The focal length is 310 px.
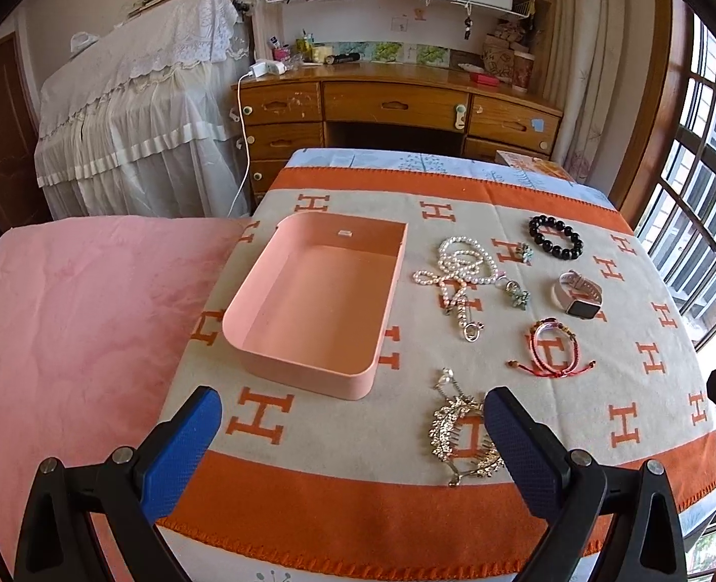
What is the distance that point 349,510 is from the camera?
18.4cm

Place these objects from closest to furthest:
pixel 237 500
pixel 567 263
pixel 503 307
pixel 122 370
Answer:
pixel 237 500 → pixel 503 307 → pixel 567 263 → pixel 122 370

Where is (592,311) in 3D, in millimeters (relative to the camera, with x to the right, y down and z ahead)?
(269, 21, 282)

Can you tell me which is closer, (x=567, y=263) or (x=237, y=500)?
(x=237, y=500)

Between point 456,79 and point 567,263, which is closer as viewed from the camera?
point 567,263

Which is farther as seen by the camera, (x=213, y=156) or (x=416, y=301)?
(x=213, y=156)

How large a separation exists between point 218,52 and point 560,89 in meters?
1.269

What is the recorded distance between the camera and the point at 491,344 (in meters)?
0.275

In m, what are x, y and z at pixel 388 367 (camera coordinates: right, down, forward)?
(0.026, 0.066, 0.264)

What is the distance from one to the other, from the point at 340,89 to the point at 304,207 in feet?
2.392

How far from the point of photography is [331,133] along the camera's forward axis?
1.046 meters

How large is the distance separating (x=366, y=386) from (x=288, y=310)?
0.117m

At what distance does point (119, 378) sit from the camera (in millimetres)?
379

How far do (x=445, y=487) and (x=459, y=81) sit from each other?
45.62 inches

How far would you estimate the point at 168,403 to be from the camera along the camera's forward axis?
236mm

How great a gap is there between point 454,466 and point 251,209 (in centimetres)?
137.4

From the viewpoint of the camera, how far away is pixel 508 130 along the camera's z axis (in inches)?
34.66

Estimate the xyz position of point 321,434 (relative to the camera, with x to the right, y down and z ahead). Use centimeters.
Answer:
(-2.8, 11.2, 22.3)

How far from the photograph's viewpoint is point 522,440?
3.04 inches

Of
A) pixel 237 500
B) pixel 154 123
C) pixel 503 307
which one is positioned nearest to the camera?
pixel 237 500

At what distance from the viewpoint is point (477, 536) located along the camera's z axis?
0.164 metres

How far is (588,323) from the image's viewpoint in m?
0.288

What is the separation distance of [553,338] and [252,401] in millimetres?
299
